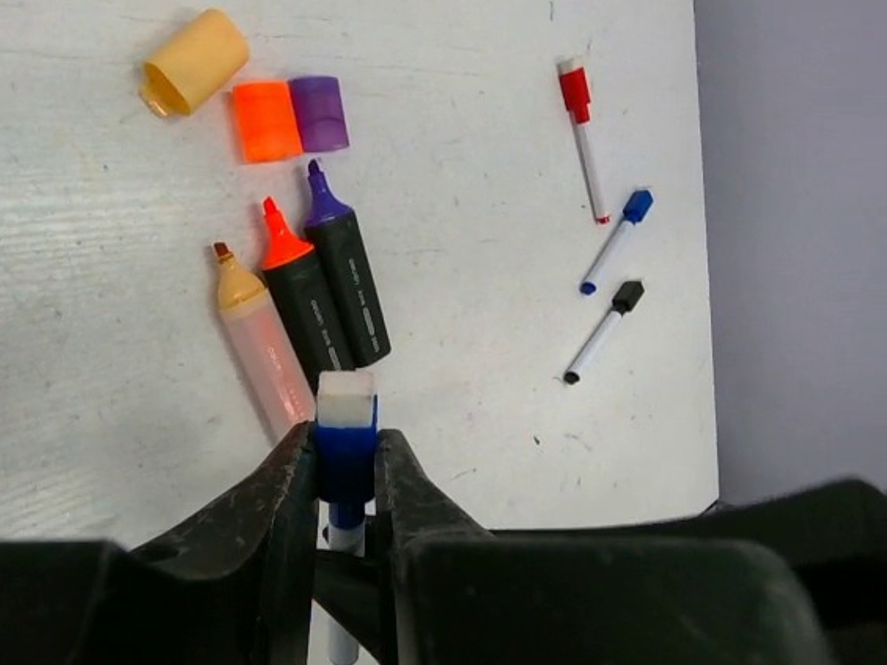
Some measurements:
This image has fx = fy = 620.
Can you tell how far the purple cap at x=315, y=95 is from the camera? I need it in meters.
I'd estimate 0.273 meters.
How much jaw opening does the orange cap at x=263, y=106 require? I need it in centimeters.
Approximately 2.5 centimeters.
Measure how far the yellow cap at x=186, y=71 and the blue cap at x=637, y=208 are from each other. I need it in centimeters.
35.0 centimeters or so.
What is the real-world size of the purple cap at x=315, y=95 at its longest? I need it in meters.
I'd put the purple cap at x=315, y=95 at 0.032 meters.
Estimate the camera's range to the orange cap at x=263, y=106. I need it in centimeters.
Estimated at 25.8 centimeters.
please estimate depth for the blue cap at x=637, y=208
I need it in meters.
Looks like 0.457 meters.
